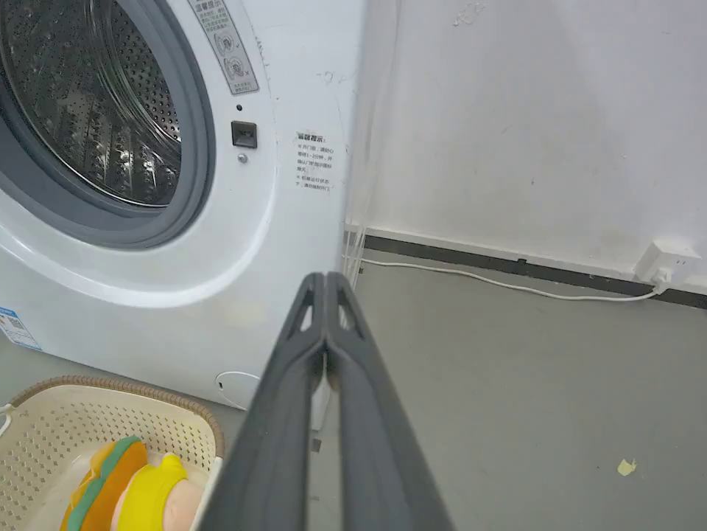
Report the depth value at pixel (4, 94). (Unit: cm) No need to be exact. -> About 39cm
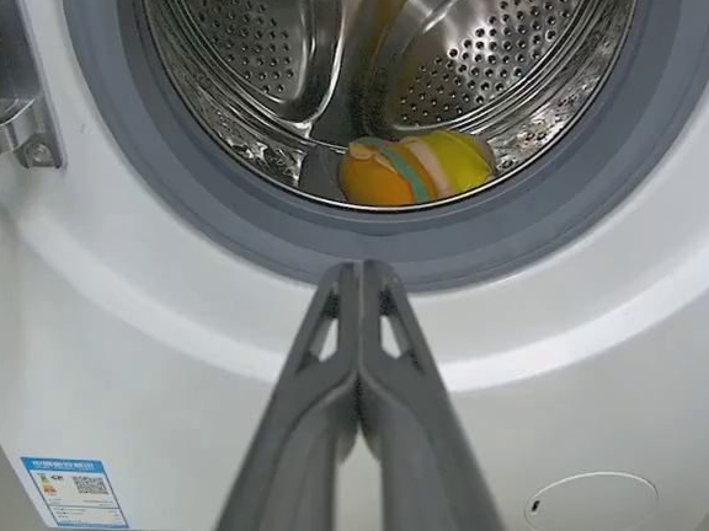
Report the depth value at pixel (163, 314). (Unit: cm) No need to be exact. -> About 42cm
